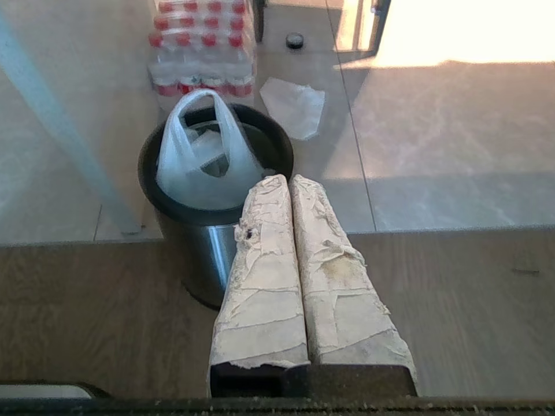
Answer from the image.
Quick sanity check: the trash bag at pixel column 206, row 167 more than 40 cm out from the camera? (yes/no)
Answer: Yes.
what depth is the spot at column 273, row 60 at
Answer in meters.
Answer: Roughly 1.124 m.
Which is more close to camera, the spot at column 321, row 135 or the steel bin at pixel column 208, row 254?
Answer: It looks like the steel bin at pixel column 208, row 254 is nearer.
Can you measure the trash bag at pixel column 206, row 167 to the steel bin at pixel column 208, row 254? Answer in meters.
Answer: 0.124 m
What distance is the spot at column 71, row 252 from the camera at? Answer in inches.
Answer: I'd estimate 30.8 in.
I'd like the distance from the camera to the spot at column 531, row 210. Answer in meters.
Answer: About 0.876 m from the camera.
